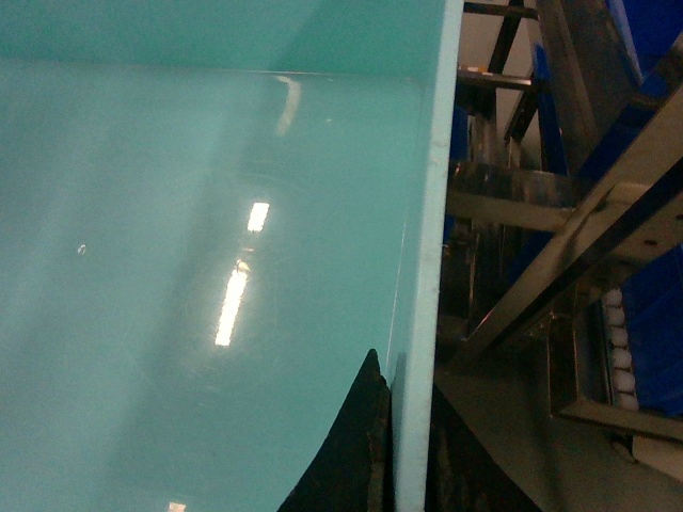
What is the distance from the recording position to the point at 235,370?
0.161 m

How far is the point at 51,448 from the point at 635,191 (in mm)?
369

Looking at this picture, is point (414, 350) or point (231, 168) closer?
point (414, 350)

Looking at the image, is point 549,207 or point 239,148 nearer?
point 239,148

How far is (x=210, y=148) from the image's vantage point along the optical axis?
0.195m

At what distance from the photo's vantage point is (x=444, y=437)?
0.232ft

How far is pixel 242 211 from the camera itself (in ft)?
0.602

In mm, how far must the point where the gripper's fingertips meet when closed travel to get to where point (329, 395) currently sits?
62

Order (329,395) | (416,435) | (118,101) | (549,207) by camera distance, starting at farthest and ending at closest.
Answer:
(549,207)
(118,101)
(329,395)
(416,435)

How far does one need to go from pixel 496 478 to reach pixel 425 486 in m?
0.011

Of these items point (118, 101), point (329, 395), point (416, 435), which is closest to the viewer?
point (416, 435)

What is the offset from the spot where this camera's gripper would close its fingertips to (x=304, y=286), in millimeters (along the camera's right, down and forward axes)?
(-27, -14, 69)

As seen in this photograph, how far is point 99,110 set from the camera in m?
0.207

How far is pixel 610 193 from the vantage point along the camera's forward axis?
1.041 ft

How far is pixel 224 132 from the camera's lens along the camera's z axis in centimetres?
19.7

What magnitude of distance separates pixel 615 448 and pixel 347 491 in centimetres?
94.3

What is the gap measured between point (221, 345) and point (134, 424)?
0.139 ft

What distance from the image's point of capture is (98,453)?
6.18 inches

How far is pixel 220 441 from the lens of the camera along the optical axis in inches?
6.01

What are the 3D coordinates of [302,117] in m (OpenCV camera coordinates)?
(-0.022, -0.066, 0.195)

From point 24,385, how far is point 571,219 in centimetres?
37.8

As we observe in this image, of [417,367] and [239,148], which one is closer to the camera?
[417,367]

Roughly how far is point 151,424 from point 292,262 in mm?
80

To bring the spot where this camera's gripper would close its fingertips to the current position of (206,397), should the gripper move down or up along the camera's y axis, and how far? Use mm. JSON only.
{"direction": "down", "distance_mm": 27}

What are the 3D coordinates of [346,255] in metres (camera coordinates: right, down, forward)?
(-0.002, -0.003, 0.173)

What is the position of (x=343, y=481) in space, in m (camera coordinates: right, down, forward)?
(-0.001, 0.032, 0.063)

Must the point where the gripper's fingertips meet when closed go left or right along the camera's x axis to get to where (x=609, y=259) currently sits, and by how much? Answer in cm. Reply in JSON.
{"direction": "right", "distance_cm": 22.1}
